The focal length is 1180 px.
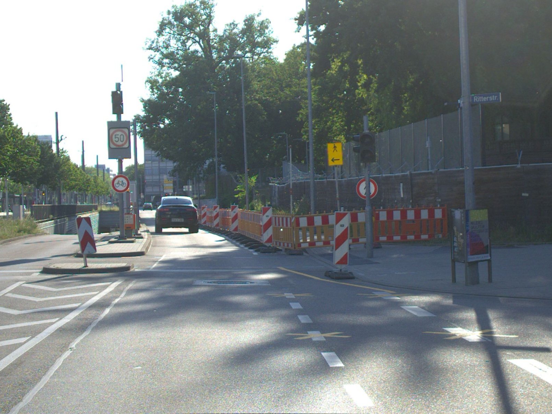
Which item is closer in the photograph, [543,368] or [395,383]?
[395,383]

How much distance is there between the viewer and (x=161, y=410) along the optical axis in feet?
28.0

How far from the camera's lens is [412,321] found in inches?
584

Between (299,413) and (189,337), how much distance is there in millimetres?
4921

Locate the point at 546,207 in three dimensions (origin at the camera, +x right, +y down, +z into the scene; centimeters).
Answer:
(738, 1, 3235)

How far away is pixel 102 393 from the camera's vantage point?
9301 mm

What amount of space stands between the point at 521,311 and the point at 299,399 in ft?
25.6

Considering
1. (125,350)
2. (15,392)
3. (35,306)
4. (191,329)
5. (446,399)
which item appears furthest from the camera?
(35,306)

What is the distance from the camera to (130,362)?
11.1 meters

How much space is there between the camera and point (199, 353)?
11.6m

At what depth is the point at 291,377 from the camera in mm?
10055

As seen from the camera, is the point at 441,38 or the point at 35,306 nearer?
the point at 35,306

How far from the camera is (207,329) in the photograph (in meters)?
13.8

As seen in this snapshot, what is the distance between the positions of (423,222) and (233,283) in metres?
14.2

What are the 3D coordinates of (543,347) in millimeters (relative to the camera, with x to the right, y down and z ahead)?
(2674, 1391, 11837)

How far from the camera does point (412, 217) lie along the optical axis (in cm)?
3278

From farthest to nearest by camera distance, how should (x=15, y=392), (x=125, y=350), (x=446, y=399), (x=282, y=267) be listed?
1. (x=282, y=267)
2. (x=125, y=350)
3. (x=15, y=392)
4. (x=446, y=399)

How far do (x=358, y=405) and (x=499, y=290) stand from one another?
10.9 metres

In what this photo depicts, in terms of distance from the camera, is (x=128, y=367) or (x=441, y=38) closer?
(x=128, y=367)

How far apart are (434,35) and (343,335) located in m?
42.3

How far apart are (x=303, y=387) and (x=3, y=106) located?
45.8 meters

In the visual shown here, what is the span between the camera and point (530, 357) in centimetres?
1107

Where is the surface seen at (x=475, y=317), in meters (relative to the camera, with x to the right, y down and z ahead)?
(2.55, 1.41, 15.19)
